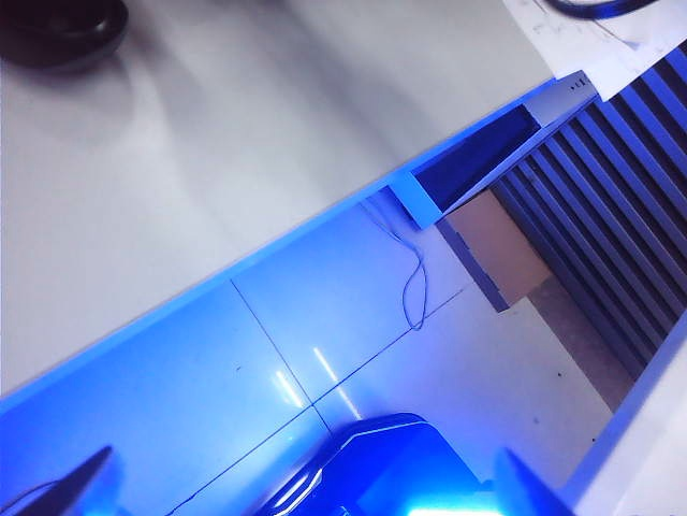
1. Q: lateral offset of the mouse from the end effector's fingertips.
Left: 14cm.
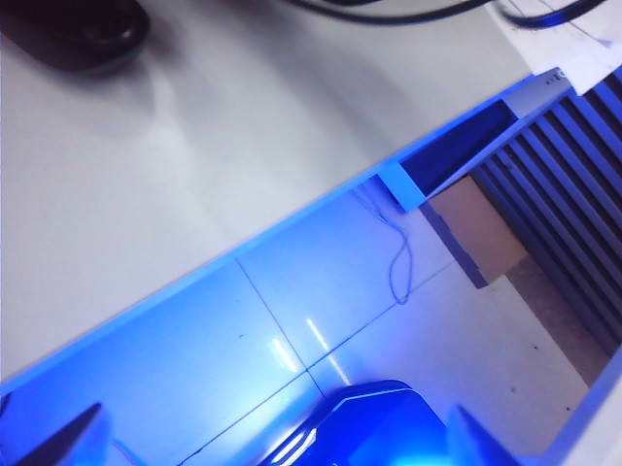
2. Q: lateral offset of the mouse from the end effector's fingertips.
Left: 12cm.
